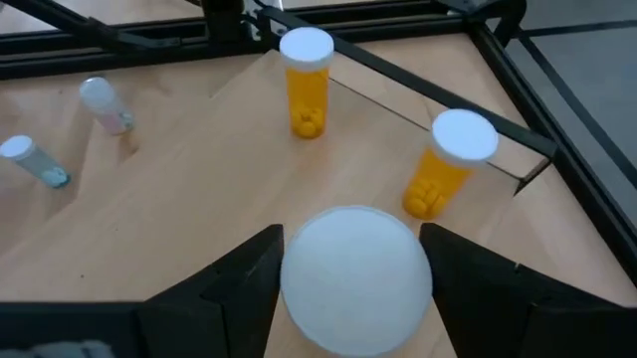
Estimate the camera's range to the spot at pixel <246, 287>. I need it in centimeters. approx. 6.8 cm
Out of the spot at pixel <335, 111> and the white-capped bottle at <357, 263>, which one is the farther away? the spot at pixel <335, 111>
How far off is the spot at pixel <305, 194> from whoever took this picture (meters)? approx. 0.182 m
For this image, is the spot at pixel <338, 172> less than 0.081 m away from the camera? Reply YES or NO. NO
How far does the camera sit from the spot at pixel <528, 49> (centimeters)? approx. 179.1 cm
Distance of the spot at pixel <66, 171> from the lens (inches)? approx. 13.8 in
